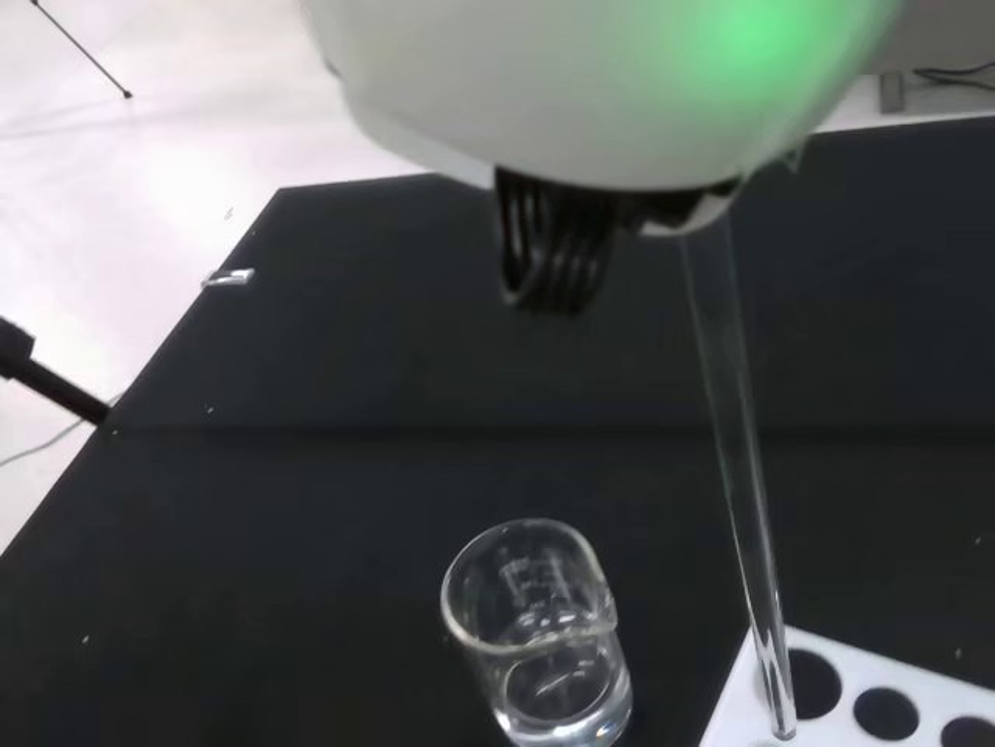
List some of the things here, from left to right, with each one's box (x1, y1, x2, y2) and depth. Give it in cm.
1. glass beaker: [442, 520, 631, 747]; 45.1 cm
2. white rack with holes: [701, 629, 995, 747]; 34.0 cm

